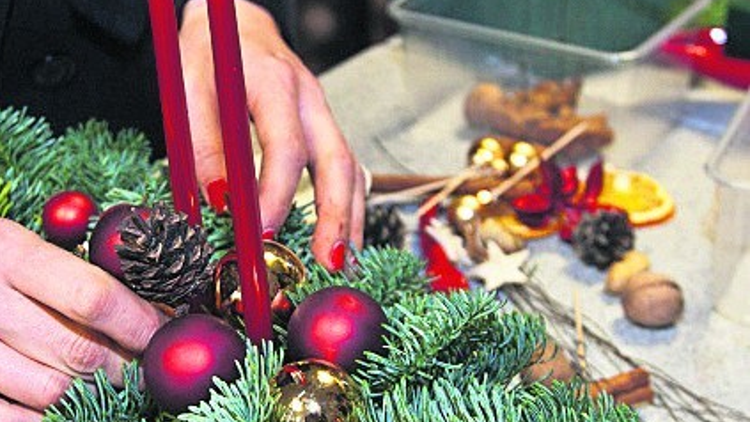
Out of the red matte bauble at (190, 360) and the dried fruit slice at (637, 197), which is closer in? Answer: the red matte bauble
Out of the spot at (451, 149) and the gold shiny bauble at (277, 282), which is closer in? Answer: the gold shiny bauble at (277, 282)
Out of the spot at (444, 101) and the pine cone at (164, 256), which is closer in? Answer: the pine cone at (164, 256)
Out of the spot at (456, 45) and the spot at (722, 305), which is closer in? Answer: the spot at (722, 305)
